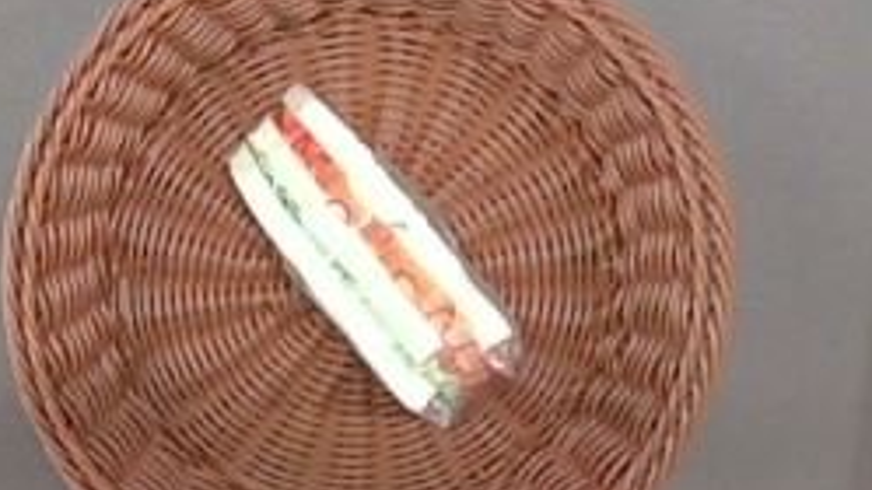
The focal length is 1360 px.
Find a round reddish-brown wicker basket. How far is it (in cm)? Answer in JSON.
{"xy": [155, 428], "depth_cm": 60.9}
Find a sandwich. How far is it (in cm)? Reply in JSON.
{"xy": [369, 250], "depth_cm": 50.6}
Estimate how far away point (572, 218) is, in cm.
57.5
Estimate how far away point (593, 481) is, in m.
0.57
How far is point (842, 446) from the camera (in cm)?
60.9
